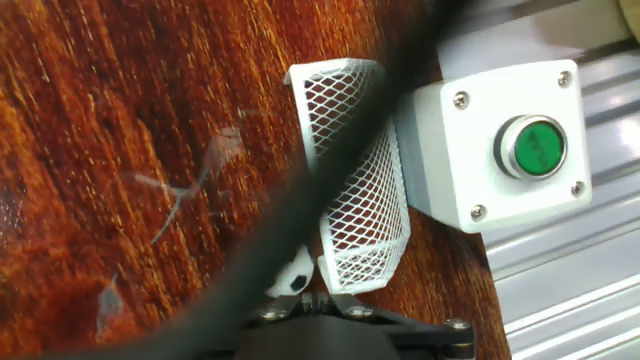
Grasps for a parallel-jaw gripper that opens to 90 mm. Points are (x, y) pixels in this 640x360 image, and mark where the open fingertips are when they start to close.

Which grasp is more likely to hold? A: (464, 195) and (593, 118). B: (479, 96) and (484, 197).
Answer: A

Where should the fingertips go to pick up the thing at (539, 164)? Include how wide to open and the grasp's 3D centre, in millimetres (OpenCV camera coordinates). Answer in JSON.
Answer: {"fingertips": [[518, 202], [531, 92]], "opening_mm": 50, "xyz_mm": [92, -13, 206]}

